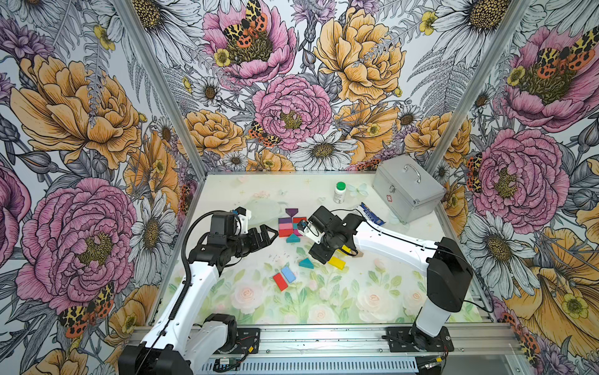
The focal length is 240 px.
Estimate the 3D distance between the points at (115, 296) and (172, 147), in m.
0.588
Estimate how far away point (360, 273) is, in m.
0.905
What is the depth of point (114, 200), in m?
0.700
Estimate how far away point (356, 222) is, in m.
0.610
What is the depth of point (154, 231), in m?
0.883
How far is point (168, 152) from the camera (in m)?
0.970
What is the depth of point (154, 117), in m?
0.884
